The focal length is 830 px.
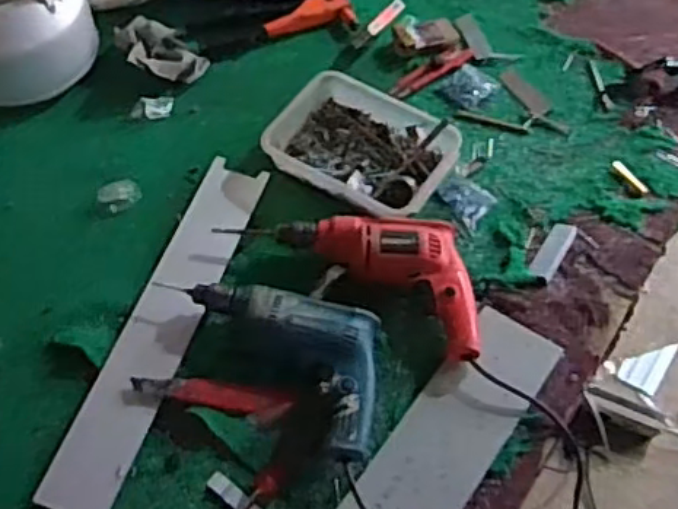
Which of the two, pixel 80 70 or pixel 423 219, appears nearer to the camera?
pixel 423 219

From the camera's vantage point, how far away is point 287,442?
85.7 centimetres

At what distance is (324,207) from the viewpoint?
3.339 feet

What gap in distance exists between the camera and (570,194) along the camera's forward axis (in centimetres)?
107.6

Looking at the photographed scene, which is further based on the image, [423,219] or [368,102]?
[368,102]

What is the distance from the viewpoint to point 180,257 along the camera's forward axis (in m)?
0.98

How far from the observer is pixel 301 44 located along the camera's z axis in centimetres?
119.2

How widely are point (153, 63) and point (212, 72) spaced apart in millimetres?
86

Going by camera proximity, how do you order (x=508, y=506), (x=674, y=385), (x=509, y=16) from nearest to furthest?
(x=508, y=506) < (x=509, y=16) < (x=674, y=385)

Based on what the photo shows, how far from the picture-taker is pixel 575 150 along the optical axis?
1122 mm

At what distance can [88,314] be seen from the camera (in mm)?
929

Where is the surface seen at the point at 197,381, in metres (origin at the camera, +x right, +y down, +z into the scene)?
(-0.151, 0.135, 0.884)

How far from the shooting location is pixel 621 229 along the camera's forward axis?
3.444 ft

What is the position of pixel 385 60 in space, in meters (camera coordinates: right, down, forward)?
(0.067, -0.279, 1.186)

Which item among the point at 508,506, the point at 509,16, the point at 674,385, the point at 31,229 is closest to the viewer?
the point at 508,506

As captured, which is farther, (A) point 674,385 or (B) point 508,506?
(A) point 674,385

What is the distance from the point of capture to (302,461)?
85.0 centimetres

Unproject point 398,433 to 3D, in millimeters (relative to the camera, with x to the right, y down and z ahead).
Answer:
(62, 188, 880)

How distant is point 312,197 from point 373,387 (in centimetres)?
26.5

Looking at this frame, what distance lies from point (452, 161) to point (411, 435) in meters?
0.36

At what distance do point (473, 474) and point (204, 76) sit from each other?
647 mm

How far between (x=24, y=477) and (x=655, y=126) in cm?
90.9

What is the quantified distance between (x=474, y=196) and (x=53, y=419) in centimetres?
56.6
